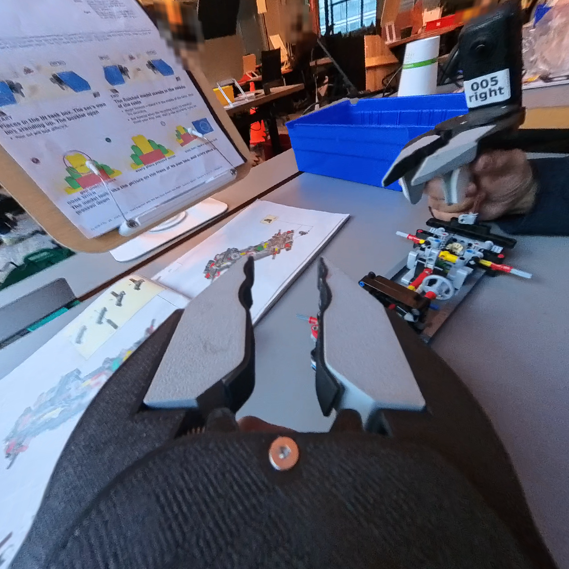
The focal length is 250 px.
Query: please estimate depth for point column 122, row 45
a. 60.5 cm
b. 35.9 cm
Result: b
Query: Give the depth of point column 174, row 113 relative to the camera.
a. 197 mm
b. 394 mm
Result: b
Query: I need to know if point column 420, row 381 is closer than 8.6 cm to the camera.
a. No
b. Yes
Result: b
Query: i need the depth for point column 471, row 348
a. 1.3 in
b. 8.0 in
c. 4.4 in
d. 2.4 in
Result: b
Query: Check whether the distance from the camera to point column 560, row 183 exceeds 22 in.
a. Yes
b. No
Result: b
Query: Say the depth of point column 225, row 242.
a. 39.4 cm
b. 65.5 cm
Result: a
